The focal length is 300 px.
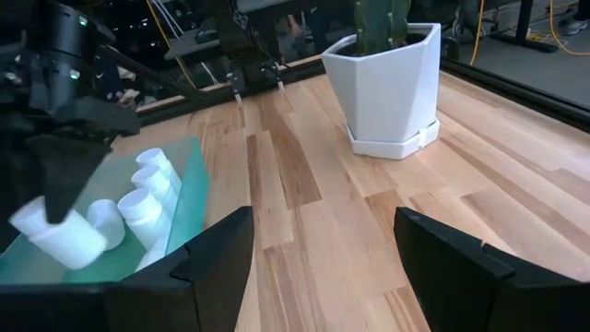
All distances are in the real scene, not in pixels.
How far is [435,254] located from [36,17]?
14.32 inches

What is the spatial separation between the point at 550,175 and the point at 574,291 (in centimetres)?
34.4

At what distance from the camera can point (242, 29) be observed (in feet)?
2.077

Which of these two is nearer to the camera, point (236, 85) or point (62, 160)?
point (62, 160)

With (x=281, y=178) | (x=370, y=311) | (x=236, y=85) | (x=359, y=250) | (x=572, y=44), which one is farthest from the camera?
(x=572, y=44)

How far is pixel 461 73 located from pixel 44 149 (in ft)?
2.000

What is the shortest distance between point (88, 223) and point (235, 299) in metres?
0.281

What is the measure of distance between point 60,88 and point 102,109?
64 millimetres

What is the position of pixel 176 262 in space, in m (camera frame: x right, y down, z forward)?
(-0.027, 0.021, 0.065)

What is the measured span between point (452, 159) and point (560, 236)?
13.9cm

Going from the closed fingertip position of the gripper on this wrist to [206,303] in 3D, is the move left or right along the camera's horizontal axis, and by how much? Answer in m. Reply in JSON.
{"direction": "left", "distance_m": 0.031}

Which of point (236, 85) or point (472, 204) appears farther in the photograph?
point (236, 85)

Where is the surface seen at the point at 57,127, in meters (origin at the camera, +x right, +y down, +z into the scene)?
(-0.212, -0.034, 0.257)

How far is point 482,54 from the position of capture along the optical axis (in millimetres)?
2822

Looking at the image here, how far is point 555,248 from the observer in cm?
24.4

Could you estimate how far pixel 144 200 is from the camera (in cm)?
31.7

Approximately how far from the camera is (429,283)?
0.083 m

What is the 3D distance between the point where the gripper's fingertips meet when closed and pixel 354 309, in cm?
16.9

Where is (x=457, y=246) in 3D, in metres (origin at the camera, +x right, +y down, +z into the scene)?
(0.039, 0.020, 0.073)

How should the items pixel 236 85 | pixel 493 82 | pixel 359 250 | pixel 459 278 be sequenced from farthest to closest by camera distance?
pixel 236 85
pixel 493 82
pixel 359 250
pixel 459 278

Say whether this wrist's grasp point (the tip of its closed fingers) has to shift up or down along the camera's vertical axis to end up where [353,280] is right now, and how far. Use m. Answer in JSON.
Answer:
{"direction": "down", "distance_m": 0.083}

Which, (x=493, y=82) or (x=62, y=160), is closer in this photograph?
(x=62, y=160)

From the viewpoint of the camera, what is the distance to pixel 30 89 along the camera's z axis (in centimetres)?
25.0

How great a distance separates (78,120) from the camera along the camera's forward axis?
0.756 ft

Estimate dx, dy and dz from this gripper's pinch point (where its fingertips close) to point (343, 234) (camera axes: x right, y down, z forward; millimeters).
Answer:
(34, 52, 200)

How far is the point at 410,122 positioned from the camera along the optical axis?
0.374 m

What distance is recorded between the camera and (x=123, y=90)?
1.660 meters
